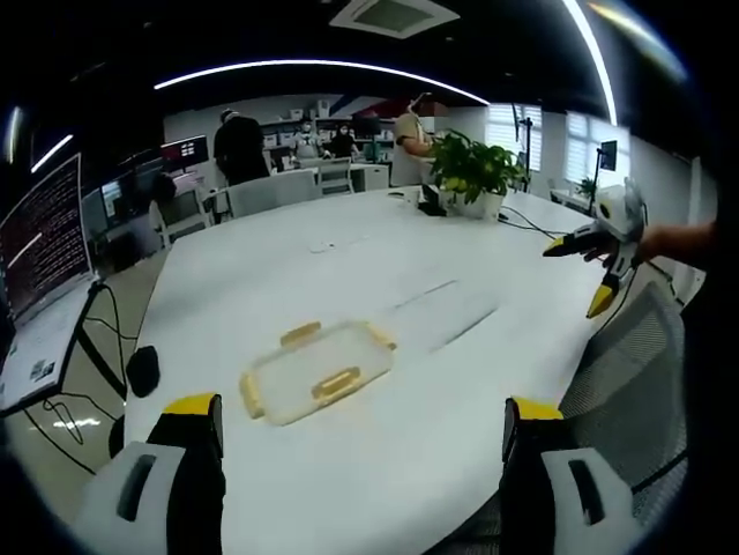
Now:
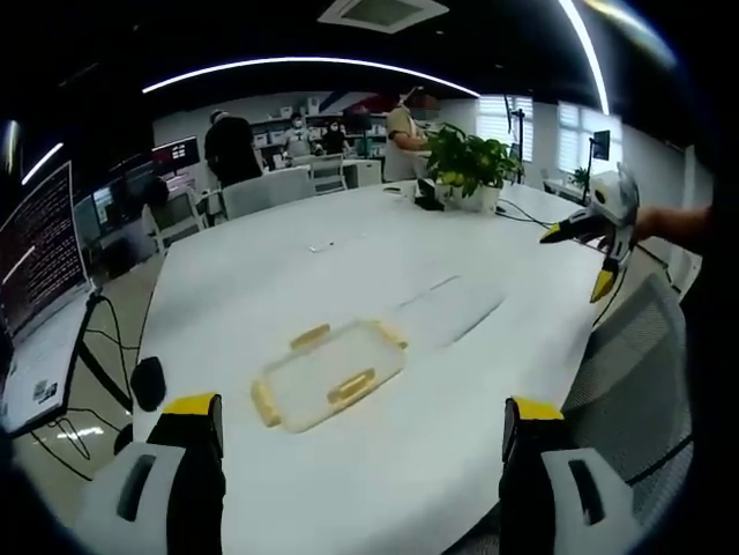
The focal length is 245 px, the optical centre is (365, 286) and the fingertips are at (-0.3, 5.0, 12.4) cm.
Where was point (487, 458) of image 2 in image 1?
[488, 465]
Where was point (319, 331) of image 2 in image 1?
[309, 328]
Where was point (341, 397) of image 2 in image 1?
[324, 393]
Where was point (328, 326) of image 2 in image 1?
[319, 324]
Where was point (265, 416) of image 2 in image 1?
[250, 408]
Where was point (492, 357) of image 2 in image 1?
[484, 364]
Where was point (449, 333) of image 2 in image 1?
[441, 337]
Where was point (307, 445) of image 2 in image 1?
[293, 440]
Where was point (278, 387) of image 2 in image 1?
[266, 382]
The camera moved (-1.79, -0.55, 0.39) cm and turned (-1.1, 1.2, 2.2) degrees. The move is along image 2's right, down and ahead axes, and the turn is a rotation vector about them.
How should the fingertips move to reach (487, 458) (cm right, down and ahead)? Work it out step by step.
Match in image 1: (488, 465)
Lens distortion: too large to triangulate
Estimated depth ~ 17.8 cm
Right of the camera ~ 12.3 cm
Down from the camera ~ 17.3 cm
Offset = (right, down, depth) - fingertips = (12.3, 17.3, 17.8) - (-0.3, 5.0, 12.4) = (12.6, 12.3, 5.4) cm
Would the fingertips close on that exact spot? no
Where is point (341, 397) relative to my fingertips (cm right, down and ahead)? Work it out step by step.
Match in image 1: (324, 393)
Lens distortion: small
Corrected for the turn = (324, 393) rotated by (1.1, -1.2, -2.2) degrees = (323, 389)
Disparity in x = 323 - 341 = -18 px
Pixels from centre = 323 - 365 = -42 px
Depth = (focal length * move right - pixels from centre * move ahead) / disparity = (245 * (-1.79) - (-42) * 0.39) / (-18) = (-438.55 - (-16.38)) / (-18) = -422.17 / (-18) = 23.5 cm
Right of the camera ~ -2.5 cm
Down from the camera ~ 11.5 cm
Offset = (right, down, depth) - fingertips = (-2.5, 11.5, 23.5) - (-0.3, 5.0, 12.4) = (-2.2, 6.5, 11.1) cm
Would the fingertips close on that exact spot? no
